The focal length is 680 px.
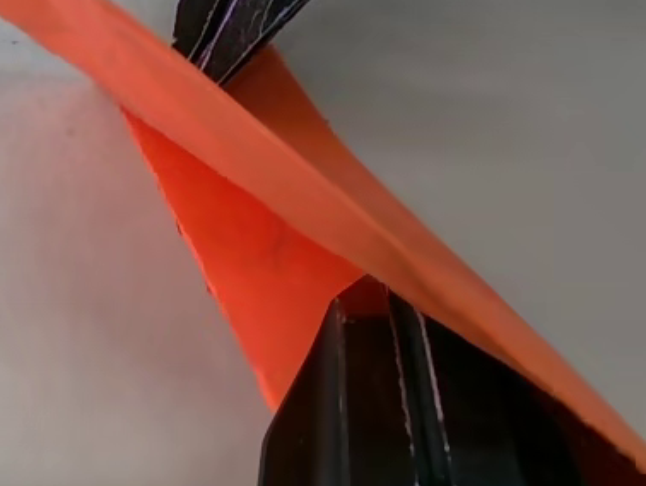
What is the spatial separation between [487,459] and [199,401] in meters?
0.055

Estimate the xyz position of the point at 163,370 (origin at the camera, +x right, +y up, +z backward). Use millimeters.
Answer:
(-25, -20, -105)

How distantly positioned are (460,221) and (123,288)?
0.210ft

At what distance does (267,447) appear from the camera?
0.073 meters

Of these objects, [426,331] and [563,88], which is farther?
[563,88]

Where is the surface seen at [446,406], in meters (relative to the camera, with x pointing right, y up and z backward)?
(0.012, -0.015, -0.063)

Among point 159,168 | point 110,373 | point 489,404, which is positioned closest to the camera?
point 489,404

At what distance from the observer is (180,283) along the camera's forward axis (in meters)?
0.113

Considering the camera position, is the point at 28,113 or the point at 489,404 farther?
the point at 28,113

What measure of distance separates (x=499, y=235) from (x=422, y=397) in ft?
0.242

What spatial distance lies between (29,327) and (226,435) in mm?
36

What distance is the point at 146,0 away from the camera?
0.159 meters

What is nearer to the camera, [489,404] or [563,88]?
[489,404]

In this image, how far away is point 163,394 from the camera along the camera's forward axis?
103mm

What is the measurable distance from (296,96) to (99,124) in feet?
0.131

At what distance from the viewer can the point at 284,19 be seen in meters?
0.131

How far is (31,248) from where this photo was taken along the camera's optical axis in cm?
11.7

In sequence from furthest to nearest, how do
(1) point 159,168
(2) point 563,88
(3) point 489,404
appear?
(2) point 563,88 → (1) point 159,168 → (3) point 489,404

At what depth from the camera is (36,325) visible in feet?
0.353

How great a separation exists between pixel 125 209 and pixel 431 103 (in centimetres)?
7.1

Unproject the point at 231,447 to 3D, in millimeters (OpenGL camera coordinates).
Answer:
(-13, -30, -99)

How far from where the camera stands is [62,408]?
0.100 meters

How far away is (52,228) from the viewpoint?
4.70 inches
